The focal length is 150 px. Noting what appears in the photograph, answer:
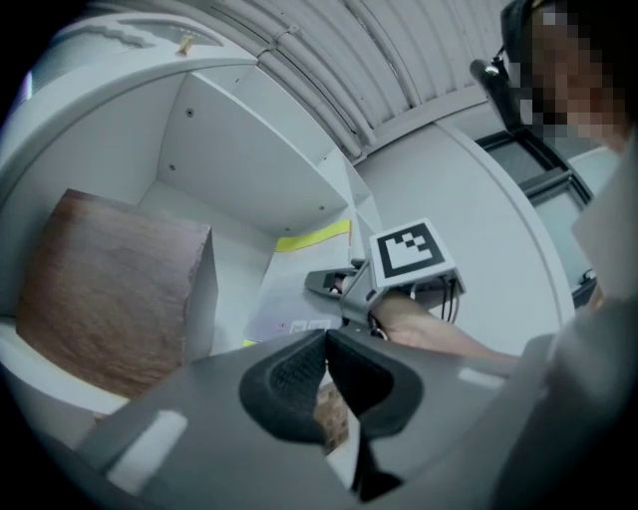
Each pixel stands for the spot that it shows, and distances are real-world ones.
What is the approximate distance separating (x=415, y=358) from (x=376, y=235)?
124 mm

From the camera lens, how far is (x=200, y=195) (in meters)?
0.277

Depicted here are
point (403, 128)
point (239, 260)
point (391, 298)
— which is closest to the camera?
point (391, 298)

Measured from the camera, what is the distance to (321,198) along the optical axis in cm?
33.0

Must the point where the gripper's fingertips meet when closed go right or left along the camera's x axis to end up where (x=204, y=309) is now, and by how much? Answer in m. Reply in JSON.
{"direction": "left", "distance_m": 0.107}

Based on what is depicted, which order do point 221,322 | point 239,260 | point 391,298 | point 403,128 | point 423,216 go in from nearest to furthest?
point 391,298 → point 221,322 → point 239,260 → point 423,216 → point 403,128

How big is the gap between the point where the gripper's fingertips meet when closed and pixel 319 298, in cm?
10.3

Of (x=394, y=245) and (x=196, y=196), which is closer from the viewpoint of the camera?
(x=394, y=245)

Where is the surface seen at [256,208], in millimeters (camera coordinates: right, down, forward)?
(-161, -110, 339)

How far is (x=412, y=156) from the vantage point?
994 millimetres

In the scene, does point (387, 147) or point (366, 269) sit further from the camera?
point (387, 147)

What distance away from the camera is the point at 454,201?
27.75 inches

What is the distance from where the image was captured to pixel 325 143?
0.482m

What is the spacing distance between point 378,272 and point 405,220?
2.987 ft

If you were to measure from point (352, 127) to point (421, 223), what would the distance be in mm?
1575

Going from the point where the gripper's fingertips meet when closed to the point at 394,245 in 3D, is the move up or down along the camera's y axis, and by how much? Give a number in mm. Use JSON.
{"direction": "up", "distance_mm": 62}

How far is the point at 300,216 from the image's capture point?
0.378 m

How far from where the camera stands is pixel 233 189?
28.1cm

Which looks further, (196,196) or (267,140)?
(196,196)

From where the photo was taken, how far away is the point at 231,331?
0.891ft

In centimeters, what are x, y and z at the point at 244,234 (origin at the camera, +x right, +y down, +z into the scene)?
(-20.7, -5.1, 36.8)

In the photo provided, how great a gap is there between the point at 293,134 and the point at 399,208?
79.0cm

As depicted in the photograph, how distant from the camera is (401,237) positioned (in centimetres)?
13.8

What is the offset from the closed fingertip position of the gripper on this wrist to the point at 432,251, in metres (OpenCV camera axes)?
(0.085, -0.056, 0.003)

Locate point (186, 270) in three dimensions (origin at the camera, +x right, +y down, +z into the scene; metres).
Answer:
(-0.069, 0.008, 0.061)

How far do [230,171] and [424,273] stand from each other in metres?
0.340

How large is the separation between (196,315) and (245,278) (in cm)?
28.1
